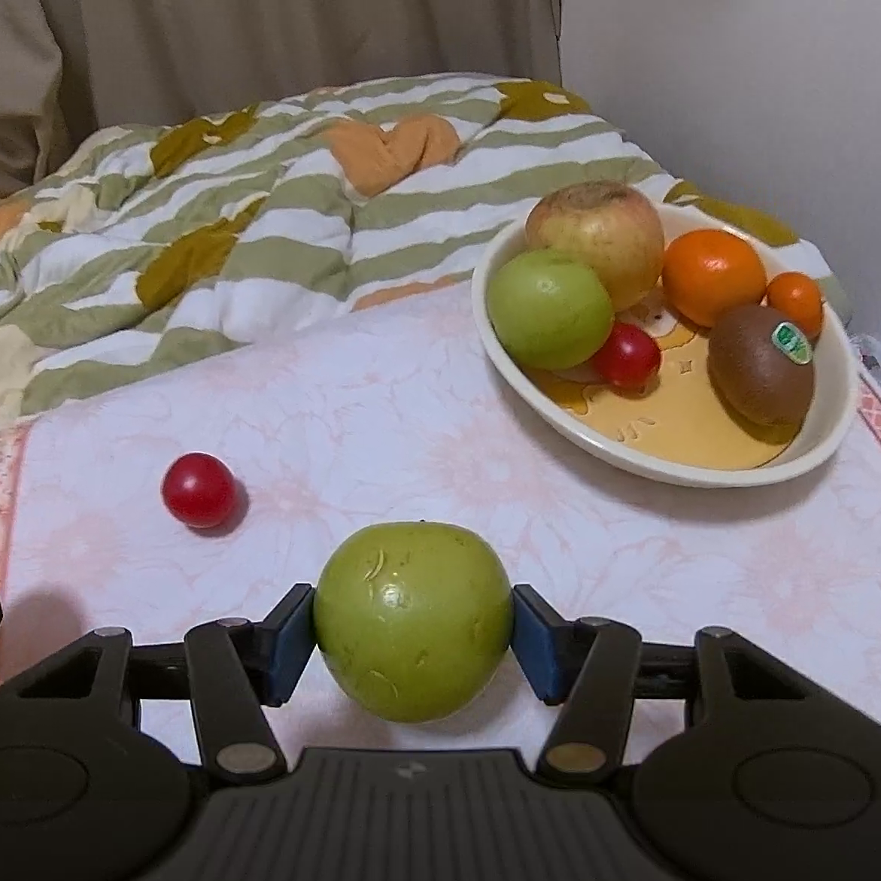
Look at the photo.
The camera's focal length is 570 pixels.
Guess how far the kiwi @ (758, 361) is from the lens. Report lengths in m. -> approx. 0.208 m
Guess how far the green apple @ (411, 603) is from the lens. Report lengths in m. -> approx. 0.116 m
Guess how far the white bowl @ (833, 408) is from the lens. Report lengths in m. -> approx. 0.207 m
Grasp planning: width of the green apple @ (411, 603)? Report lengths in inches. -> approx. 1.8 in
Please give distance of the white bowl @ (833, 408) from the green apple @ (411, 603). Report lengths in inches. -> approx. 8.8 in
